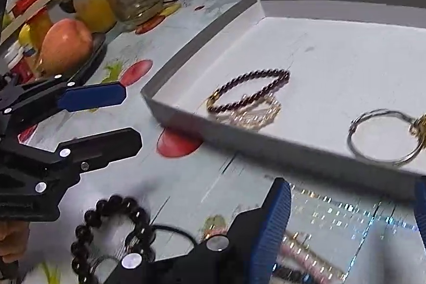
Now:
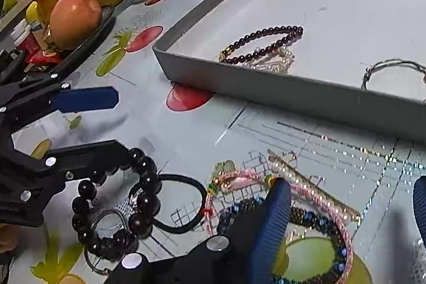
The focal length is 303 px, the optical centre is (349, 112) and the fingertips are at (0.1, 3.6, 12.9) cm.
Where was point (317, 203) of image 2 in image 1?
[303, 262]
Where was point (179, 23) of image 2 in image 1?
[165, 67]
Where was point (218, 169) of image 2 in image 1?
[209, 224]
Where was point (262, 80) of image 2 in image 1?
[247, 134]
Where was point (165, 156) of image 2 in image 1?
[157, 205]
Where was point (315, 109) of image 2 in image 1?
[301, 163]
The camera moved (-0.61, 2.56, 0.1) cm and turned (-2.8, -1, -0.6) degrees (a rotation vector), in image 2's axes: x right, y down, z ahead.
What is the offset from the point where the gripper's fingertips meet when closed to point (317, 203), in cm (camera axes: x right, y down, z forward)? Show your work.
Match in image 1: (303, 262)
Lens distortion: too large to triangulate
Depth ≈ 14.9 cm
Right of the camera = (x - centre x) * depth / focal length = (317 - 349) * 14.9 / 303 = -1.6 cm
Down from the camera = (y - centre y) * depth / focal length = (203 - 112) * 14.9 / 303 = 4.5 cm
Offset = (right, down, depth) - fingertips = (-1.6, 4.5, 14.9) - (0.1, 3.6, 12.9) = (-1.7, 0.9, 2.0) cm
Between the fingers? no
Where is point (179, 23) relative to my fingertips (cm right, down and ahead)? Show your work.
Match in image 1: (165, 67)
Lens distortion: too large to triangulate
Depth ≈ 23.7 cm
Right of the camera ≈ -15.6 cm
Down from the camera ≈ -8.1 cm
Offset = (right, down, depth) - fingertips = (-15.6, -8.1, 23.7) - (0.1, 3.6, 12.9) = (-15.7, -11.7, 10.8) cm
Between the fingers? no
